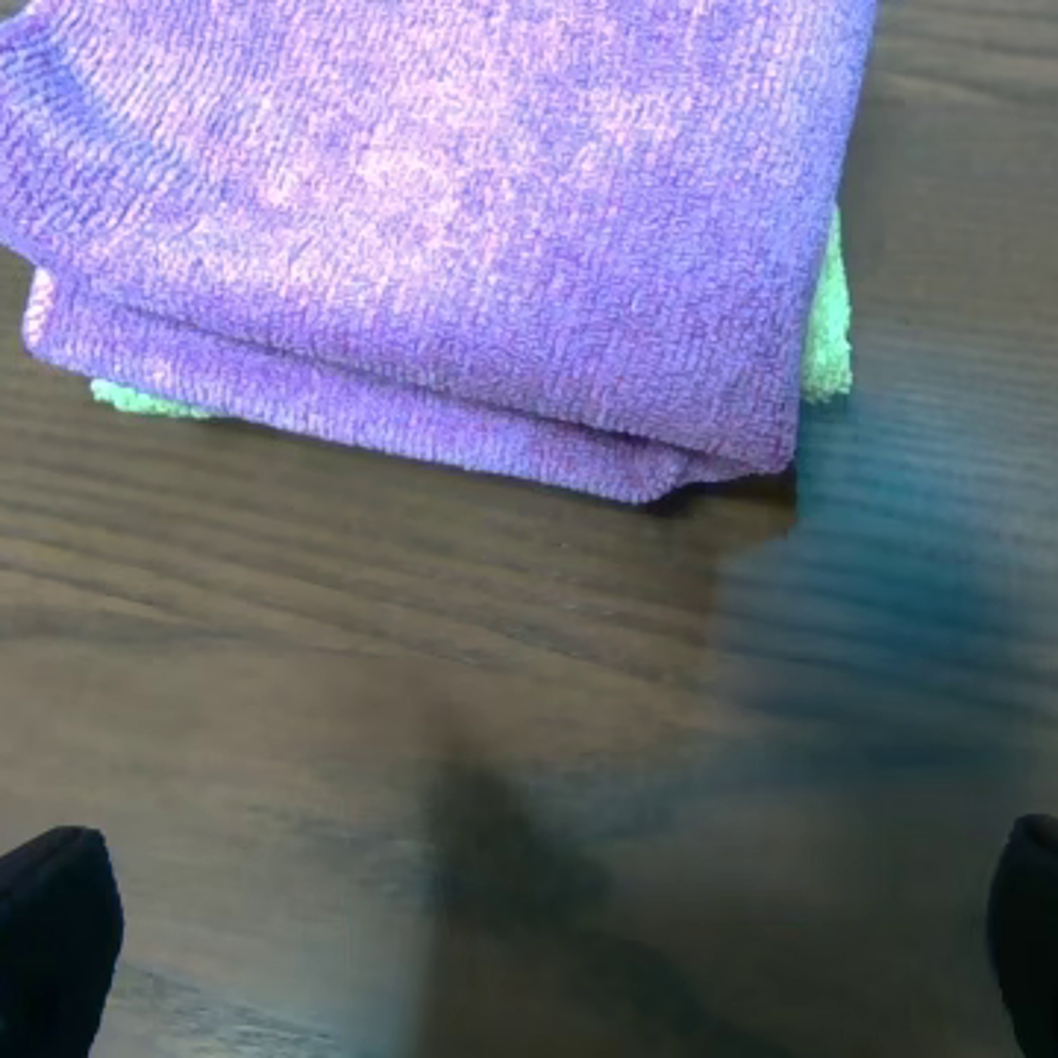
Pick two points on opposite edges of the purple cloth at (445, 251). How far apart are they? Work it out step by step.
Actual size ≈ 13.2 cm
Edge pixels: (16, 251), (821, 251)
Size in pixels = 821 − 16 = 805 px
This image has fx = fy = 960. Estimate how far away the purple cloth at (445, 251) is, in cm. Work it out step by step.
Distance = focal length × actual size / size in pixels = 960 × 13.2 / 805 = 15.7 cm
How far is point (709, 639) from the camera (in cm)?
19.3
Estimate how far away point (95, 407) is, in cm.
23.6
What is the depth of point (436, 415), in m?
0.180
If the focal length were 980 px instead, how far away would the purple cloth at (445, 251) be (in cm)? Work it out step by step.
Distance = focal length × actual size / size in pixels = 980 × 13.2 / 805 = 16.1 cm
